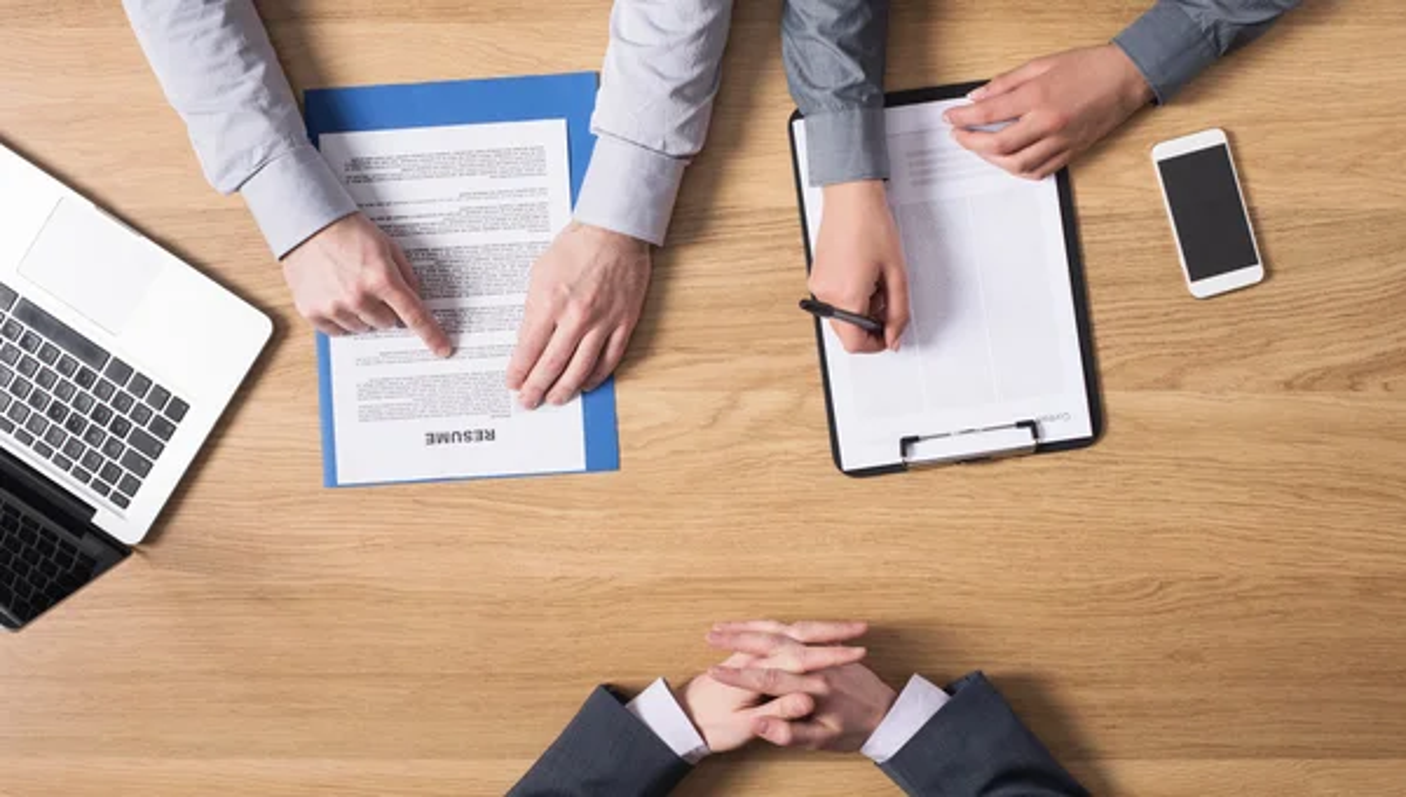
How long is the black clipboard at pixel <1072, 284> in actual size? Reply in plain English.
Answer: Best guess, 1.1 ft.
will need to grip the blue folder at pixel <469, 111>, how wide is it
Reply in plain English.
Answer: The blue folder at pixel <469, 111>: about 0.8 ft.
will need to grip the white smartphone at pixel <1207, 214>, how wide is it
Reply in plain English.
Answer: My estimate is 0.2 ft.
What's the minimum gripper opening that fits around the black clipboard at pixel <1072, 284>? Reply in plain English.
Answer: Looks like 0.8 ft.
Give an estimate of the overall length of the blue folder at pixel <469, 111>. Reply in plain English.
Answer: I'd guess 1.1 ft.
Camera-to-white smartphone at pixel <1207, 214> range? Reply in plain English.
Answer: Looks like 5.1 ft.
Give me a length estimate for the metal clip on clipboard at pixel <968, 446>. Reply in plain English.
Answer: 0.4 ft end to end.
